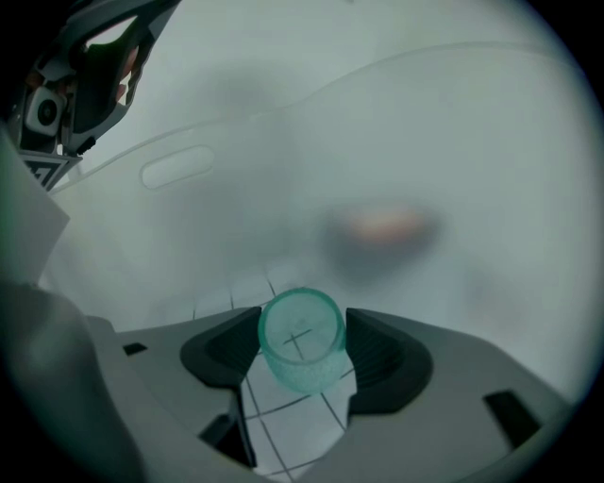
Operator: Measure how far point 392,199 and point 334,267 are from each other. Measure in centimetres.
Robot: Roughly 16.1 cm in a straight line.
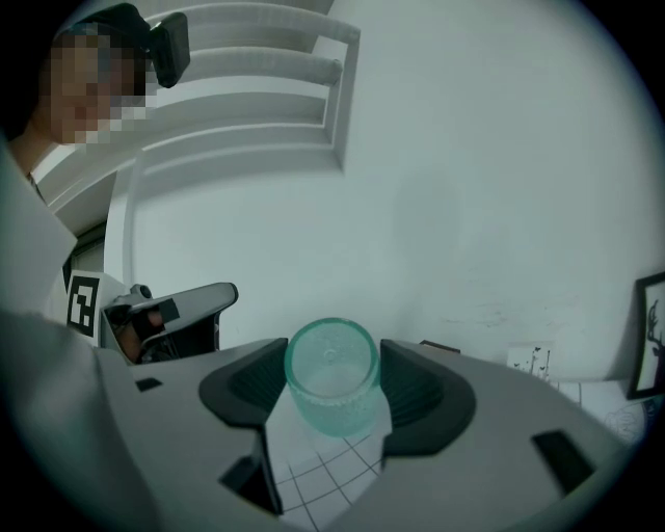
Operator: Measure how far point 268,371 and point 268,243 are from each other. Measure in centimetres.
Robot: Roughly 48.8 cm in a straight line.
